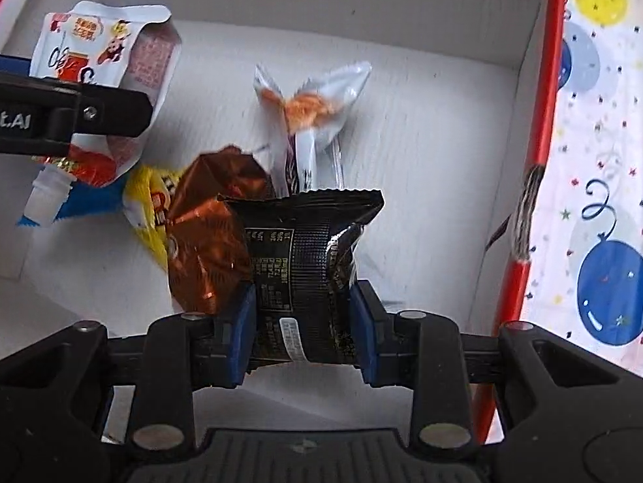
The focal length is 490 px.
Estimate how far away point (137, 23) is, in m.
0.189
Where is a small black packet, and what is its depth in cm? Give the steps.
Location: (301, 237)
Edges: (301, 360), (304, 192)
Apparent size = √((304 - 301)² + (360 - 192)²) = 168 px
Physical size ≈ 4.6 cm
Depth = focal length × physical size / apparent size = 490 × 4.6 / 168 = 13.4 cm
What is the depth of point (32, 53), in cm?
25.7
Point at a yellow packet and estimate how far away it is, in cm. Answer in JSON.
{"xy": [149, 190], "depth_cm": 25.9}
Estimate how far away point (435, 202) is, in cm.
23.8
